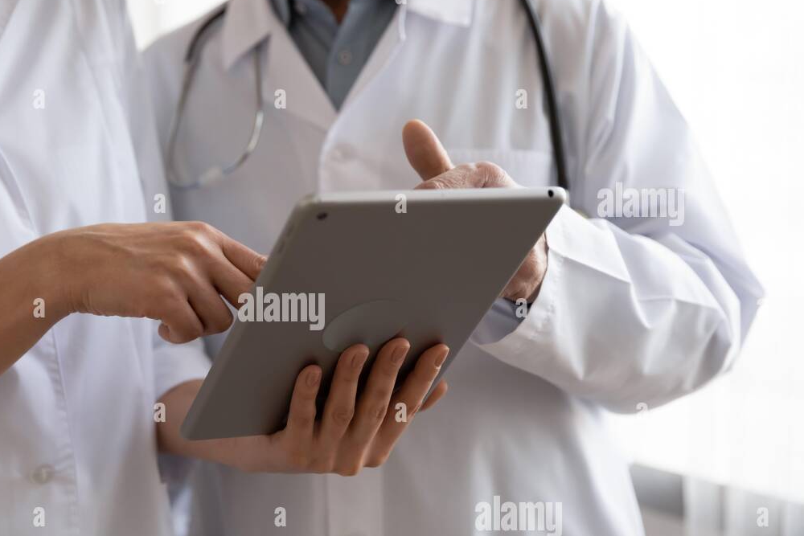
> Could you tell me how long the digital tablet at (366, 291) is in the real world? Report lengths in centimeters.
24.8 centimetres.
> Which has the larger distance to the camera, the lab coat lapel at (295, 81) or the lab coat cuff at (546, 293)?
The more distant is the lab coat lapel.
> Depth to the digital tablet at (366, 291), please. Report lengths in centimeters.
Roughly 73.8 centimetres from the viewpoint.
